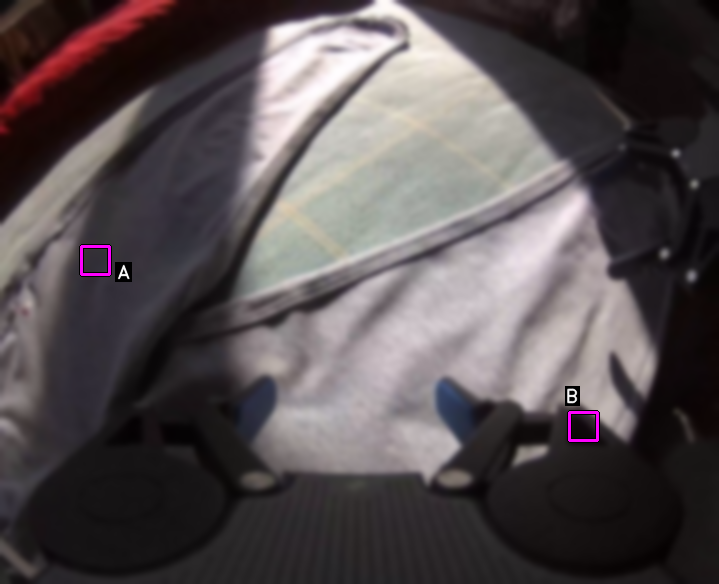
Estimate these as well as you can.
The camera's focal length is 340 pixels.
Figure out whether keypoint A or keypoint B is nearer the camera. keypoint B
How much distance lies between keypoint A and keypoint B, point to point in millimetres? 326 mm
